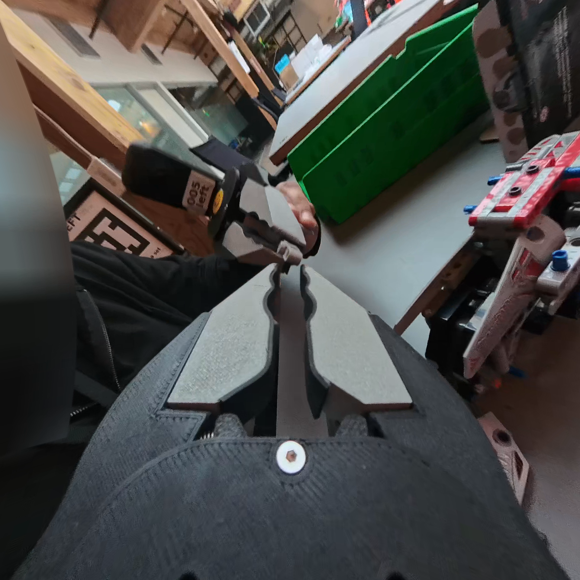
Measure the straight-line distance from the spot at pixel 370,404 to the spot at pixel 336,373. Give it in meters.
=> 0.012 meters
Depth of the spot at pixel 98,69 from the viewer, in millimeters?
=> 3225 millimeters
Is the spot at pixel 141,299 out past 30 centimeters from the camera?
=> yes
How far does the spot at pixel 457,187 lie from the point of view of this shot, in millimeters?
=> 279 millimeters
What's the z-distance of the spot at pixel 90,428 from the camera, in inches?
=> 9.3 inches
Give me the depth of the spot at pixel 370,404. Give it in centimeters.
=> 6.4 centimeters
